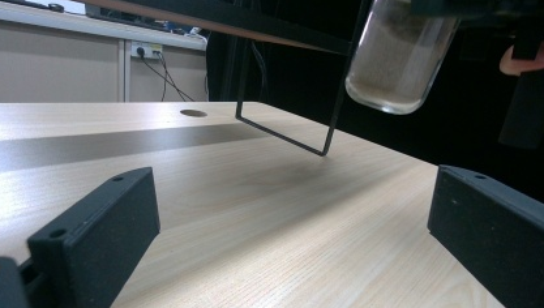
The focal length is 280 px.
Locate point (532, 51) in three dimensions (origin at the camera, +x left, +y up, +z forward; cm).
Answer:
(-19.3, 7.6, 21.0)

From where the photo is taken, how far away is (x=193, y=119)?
22.44 inches

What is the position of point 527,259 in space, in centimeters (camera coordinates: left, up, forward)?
(-6.1, -2.5, 6.7)

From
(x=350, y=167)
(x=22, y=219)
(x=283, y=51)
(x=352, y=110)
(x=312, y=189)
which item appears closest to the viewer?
(x=22, y=219)

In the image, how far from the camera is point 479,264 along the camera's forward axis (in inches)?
3.13

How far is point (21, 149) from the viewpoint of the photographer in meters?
0.33

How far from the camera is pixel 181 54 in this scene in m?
1.86

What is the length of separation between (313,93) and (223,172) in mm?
1103

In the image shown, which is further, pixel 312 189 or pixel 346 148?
pixel 346 148

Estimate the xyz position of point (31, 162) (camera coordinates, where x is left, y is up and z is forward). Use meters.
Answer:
(0.259, -0.009, 0.301)

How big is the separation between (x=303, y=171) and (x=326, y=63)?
3.366 ft

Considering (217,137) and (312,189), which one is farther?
(217,137)

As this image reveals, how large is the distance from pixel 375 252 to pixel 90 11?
7.096 ft

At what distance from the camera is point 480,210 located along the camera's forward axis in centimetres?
7.9

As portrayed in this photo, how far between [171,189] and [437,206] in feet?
0.87

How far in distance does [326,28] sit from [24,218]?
1313 mm

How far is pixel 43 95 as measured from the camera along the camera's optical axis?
1.41 meters

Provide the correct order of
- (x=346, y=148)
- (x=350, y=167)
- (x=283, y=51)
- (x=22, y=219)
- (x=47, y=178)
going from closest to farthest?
(x=22, y=219), (x=47, y=178), (x=350, y=167), (x=346, y=148), (x=283, y=51)

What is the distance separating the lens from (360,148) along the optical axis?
23.52 inches

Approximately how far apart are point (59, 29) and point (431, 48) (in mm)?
1709

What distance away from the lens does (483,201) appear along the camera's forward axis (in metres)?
0.08

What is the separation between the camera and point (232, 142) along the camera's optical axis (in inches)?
18.85
